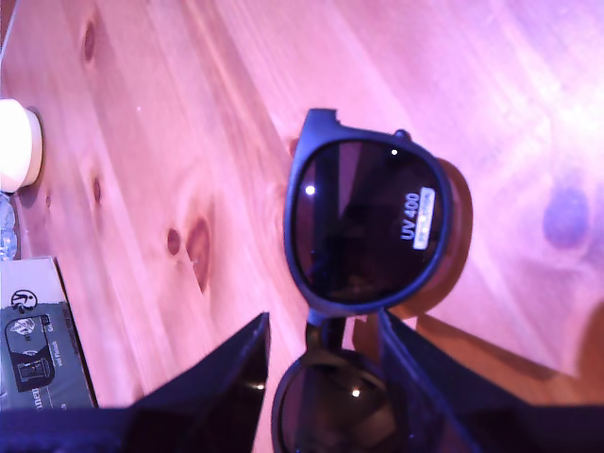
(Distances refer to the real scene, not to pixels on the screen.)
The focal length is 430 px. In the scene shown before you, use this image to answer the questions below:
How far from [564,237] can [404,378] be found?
0.06 metres

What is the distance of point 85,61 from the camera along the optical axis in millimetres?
323

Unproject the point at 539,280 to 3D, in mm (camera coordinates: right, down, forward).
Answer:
(67, 14, 124)

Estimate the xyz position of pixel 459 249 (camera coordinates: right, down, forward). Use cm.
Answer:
(4.9, 0.6, 13.9)

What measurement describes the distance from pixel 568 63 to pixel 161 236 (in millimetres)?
220

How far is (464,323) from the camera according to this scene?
0.457ft

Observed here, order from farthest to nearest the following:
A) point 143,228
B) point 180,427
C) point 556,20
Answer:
point 143,228
point 556,20
point 180,427

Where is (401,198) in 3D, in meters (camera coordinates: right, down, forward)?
(0.028, -0.010, 0.126)

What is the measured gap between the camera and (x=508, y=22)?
12.7 centimetres

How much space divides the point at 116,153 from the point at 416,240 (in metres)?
0.24

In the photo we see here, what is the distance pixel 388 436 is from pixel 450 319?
0.04 meters

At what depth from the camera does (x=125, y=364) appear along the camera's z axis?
0.972ft

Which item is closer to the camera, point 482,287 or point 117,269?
point 482,287

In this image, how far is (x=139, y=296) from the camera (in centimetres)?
28.0

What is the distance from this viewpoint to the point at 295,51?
183 millimetres

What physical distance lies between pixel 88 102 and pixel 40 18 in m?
0.14

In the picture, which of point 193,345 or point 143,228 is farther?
point 143,228

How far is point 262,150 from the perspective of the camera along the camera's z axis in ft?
0.65

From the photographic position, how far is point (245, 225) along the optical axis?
209 millimetres

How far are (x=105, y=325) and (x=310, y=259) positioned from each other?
243 millimetres

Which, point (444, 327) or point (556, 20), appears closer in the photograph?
point (556, 20)

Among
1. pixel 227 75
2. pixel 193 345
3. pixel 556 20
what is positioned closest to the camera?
pixel 556 20

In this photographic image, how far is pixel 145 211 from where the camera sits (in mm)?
271
